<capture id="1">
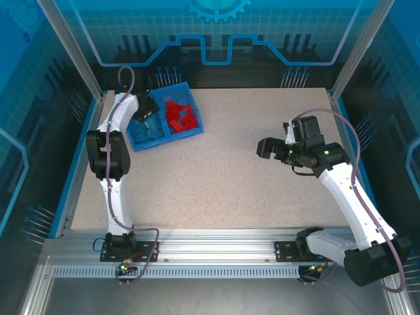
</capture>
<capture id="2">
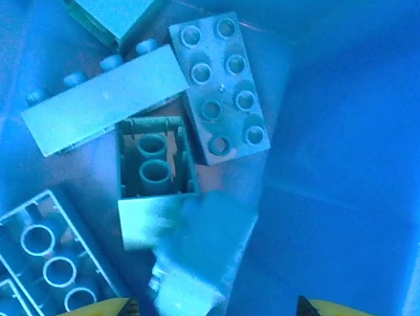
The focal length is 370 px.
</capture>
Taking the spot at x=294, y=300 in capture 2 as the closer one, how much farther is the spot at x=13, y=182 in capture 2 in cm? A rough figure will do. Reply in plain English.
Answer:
From the camera, the spot at x=13, y=182 in capture 2 is more distant than the spot at x=294, y=300 in capture 2 by 4 centimeters.
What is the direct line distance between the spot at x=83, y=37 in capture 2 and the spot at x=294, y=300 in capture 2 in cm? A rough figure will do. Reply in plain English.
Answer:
The spot at x=294, y=300 in capture 2 lies at a distance from the spot at x=83, y=37 in capture 2 of about 14 centimeters.
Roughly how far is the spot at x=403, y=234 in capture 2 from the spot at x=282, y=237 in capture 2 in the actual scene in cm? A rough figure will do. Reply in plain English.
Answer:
The spot at x=282, y=237 in capture 2 lies at a distance from the spot at x=403, y=234 in capture 2 of about 6 centimeters.
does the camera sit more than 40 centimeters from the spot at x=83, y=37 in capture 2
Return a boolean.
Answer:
False
